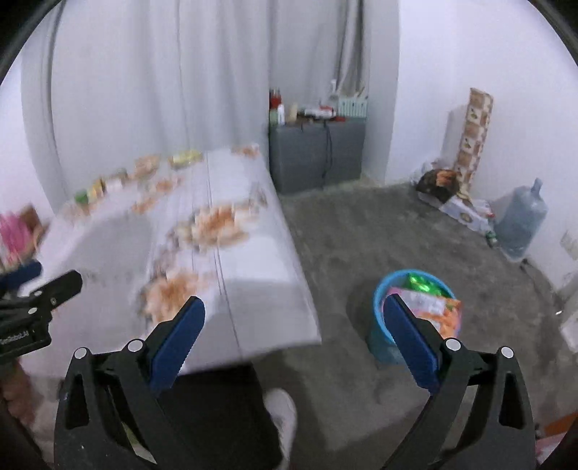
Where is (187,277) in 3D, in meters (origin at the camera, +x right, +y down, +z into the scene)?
(-0.126, 0.045, 0.239)

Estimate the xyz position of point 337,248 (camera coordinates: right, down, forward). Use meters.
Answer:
(0.183, 0.036, 0.937)

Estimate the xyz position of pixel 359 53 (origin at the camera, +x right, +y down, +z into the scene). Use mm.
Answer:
(430, -1222, 1035)

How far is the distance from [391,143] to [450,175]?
0.412 metres

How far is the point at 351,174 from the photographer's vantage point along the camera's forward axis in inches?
53.40

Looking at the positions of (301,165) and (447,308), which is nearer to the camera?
(447,308)

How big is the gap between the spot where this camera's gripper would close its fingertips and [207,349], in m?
0.114

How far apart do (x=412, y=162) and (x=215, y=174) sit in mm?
1377

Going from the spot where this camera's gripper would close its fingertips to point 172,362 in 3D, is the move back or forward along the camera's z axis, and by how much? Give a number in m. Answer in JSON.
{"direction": "back", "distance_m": 0.062}

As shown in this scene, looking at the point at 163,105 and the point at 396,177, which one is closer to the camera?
the point at 163,105

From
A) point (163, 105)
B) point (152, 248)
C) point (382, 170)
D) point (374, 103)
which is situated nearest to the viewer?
point (152, 248)

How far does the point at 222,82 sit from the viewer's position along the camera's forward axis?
0.844 m

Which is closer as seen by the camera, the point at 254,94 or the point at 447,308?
the point at 447,308

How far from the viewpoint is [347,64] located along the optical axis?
3.595 feet

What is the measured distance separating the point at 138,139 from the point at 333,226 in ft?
3.585

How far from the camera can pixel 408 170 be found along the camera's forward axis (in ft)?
4.488

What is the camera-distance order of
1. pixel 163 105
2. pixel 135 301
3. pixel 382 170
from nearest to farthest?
pixel 135 301 → pixel 163 105 → pixel 382 170

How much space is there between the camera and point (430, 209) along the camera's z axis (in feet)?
3.800

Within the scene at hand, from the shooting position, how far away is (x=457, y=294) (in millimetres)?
716

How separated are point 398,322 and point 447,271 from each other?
964mm

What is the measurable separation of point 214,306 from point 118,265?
188mm

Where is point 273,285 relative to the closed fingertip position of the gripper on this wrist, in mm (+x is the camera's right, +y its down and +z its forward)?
(-24, 13, 104)

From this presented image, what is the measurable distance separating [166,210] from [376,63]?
139.3cm

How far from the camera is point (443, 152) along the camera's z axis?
1.345 metres

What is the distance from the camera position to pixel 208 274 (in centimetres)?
24.1

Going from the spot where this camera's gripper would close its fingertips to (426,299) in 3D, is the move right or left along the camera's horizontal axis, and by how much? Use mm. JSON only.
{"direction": "right", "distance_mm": 327}

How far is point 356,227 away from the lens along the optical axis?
1.036 m
